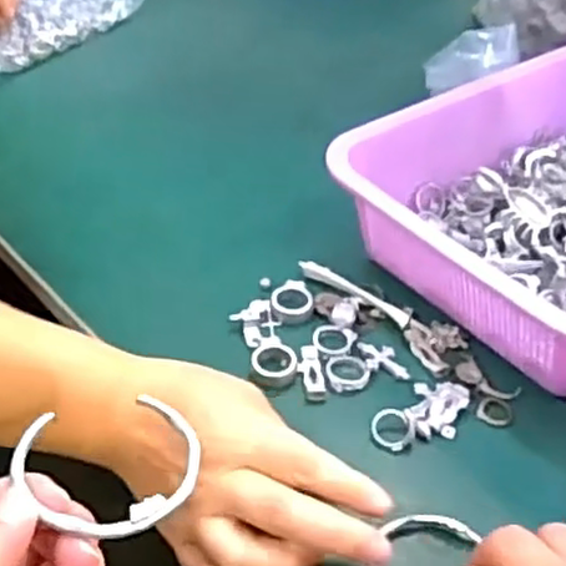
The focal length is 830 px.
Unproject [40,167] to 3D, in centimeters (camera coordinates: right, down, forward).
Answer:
(-18.7, -8.9, 63.8)

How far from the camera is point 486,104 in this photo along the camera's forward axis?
0.58m

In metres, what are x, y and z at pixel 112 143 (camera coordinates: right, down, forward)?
(-0.139, -0.114, 0.675)

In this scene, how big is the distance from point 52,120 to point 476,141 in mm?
344

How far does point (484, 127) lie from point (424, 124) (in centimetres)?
7.2

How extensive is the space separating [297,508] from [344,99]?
18.16 inches

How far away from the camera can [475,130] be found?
1.934 feet

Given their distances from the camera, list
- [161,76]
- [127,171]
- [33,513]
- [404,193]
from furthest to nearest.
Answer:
[161,76]
[127,171]
[404,193]
[33,513]

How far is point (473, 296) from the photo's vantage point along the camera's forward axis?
1.566 feet

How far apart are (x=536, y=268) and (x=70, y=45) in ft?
1.58

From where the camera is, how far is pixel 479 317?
0.48 metres

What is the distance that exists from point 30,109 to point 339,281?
33.2 centimetres

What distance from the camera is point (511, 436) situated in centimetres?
44.5

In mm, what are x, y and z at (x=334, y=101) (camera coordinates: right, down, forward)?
(46, -162, 732)

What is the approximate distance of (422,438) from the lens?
1.439 ft

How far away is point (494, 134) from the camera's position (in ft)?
1.99

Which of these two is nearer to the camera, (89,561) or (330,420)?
(89,561)

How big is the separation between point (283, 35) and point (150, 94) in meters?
0.17

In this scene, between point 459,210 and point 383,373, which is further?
point 459,210

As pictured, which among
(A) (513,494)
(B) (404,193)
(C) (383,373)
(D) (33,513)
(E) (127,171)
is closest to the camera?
(D) (33,513)

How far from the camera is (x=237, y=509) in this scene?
0.36 metres

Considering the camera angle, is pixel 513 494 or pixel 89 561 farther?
pixel 513 494

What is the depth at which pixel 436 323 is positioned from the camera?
497mm
